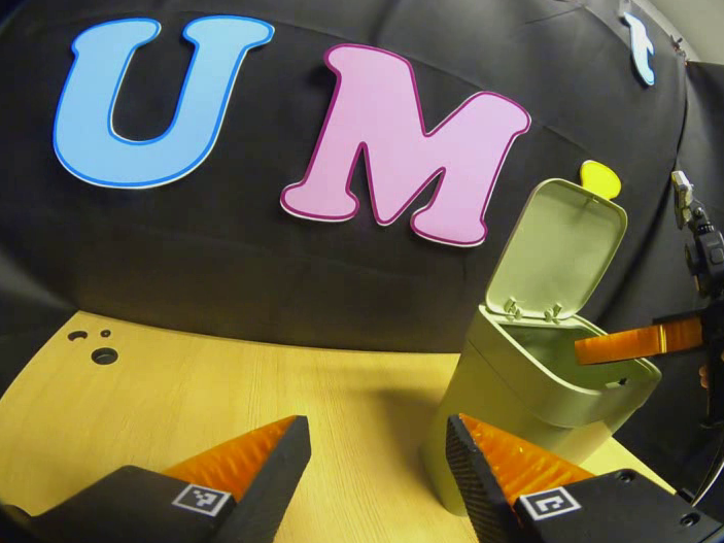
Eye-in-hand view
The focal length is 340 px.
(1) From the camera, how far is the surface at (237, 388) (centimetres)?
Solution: 49.8 centimetres
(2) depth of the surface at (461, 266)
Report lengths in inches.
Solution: 23.0 inches
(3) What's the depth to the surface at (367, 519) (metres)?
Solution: 0.297 metres
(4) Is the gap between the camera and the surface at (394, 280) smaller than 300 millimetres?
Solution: No
